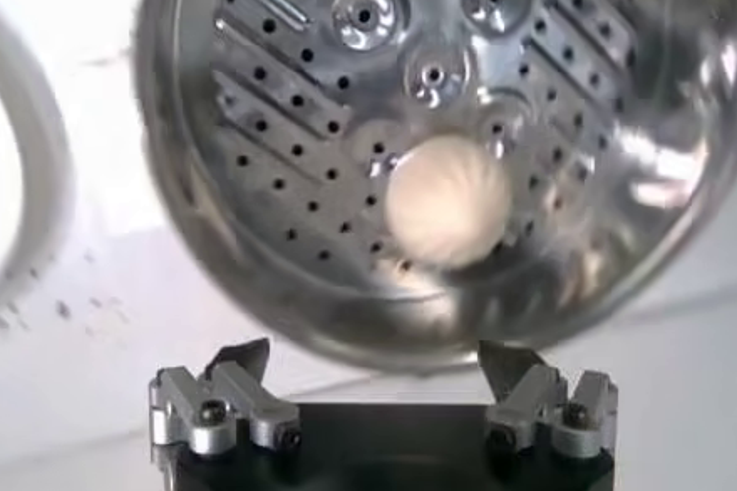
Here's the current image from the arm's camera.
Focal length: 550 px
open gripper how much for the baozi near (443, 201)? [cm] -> 7.5
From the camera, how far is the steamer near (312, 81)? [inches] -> 12.2
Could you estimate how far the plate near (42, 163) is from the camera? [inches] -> 17.3
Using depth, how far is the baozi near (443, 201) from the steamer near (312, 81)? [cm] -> 10.1
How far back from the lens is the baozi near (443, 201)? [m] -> 0.311
